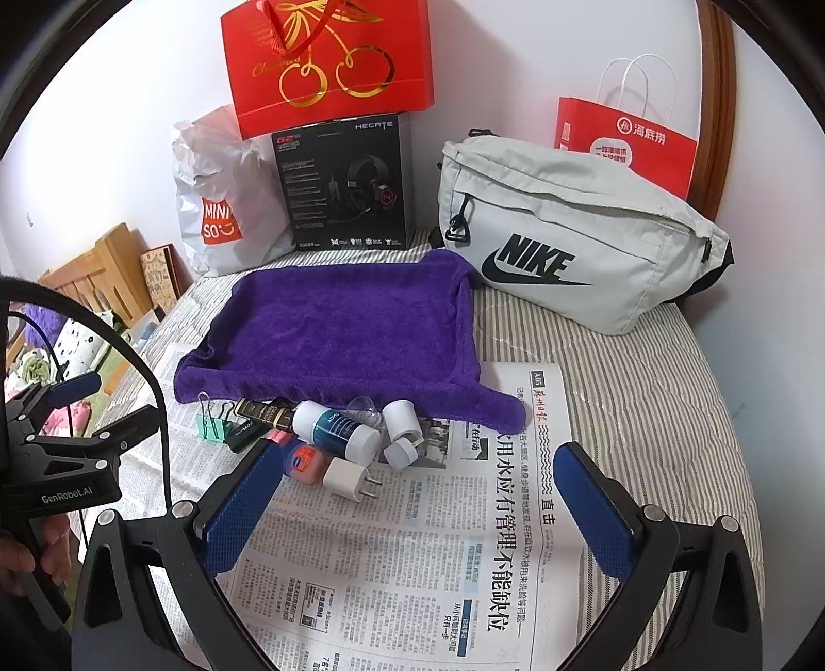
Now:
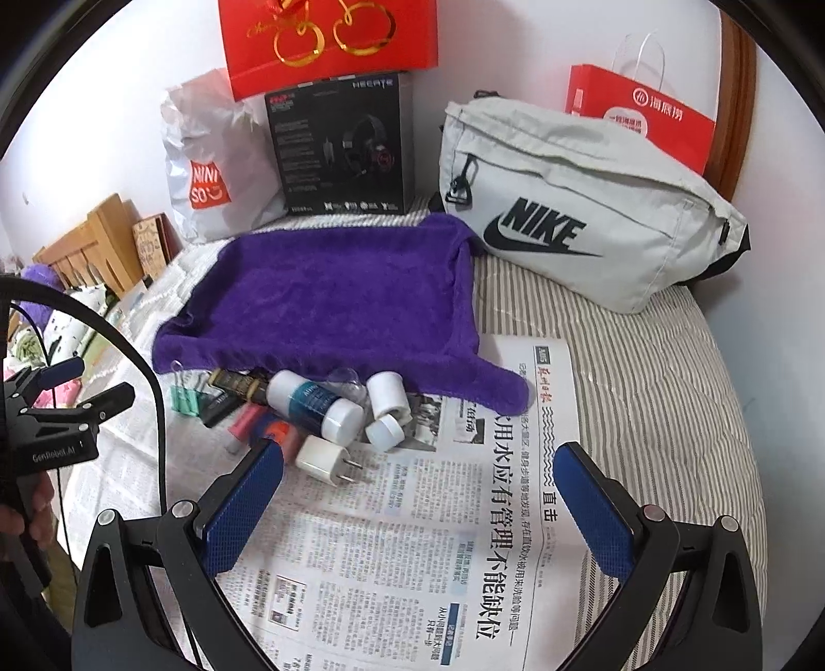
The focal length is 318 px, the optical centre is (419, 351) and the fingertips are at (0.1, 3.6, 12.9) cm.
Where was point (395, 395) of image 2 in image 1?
[408, 420]
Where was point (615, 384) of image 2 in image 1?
[605, 401]
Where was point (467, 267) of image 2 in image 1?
[468, 301]
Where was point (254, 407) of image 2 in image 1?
[280, 434]
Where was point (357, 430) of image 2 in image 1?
[375, 451]
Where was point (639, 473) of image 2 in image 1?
[629, 482]
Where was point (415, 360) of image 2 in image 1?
[424, 389]
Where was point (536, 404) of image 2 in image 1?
[533, 423]
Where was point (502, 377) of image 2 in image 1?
[502, 401]
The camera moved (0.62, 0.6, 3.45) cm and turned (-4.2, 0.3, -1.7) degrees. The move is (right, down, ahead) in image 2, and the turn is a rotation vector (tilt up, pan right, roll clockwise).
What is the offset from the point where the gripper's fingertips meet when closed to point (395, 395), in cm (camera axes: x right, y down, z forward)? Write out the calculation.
Same point in image 1: (408, 420)
Lens distortion: small
Corrected for the turn = (408, 420) rotated by (4.2, -0.3, 1.7) degrees = (405, 396)
Shift in x = 405 - 395 = 10 px
Pixels from centre = 405 - 419 = -14 px
Depth = (focal length * move right - pixels from centre * move ahead) / shift = (318 * 0.62 - (-14) * 3.45) / 10 = (197.16 - (-48.3)) / 10 = 245.46 / 10 = 24.5 cm
Right of the camera = (x - centre x) * depth / focal length = (395 - 419) * 24.5 / 318 = -1.8 cm
Down from the camera = (y - centre y) * depth / focal length = (395 - 351) * 24.5 / 318 = 3.4 cm
Offset = (right, down, depth) - fingertips = (-1.8, 3.4, 24.5) - (0.1, 3.6, 12.9) = (-1.9, -0.2, 11.6) cm
Between the fingers? no
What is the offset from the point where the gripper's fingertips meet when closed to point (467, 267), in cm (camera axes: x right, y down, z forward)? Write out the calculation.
Same point in image 1: (468, 301)
Lens distortion: too large to triangulate
Depth by eye ≈ 32.8 cm
Right of the camera ≈ 5.1 cm
Down from the camera ≈ -9.0 cm
Offset = (right, down, depth) - fingertips = (5.1, -9.0, 32.8) - (0.1, 3.6, 12.9) = (5.0, -12.6, 19.9) cm
Between the fingers? no
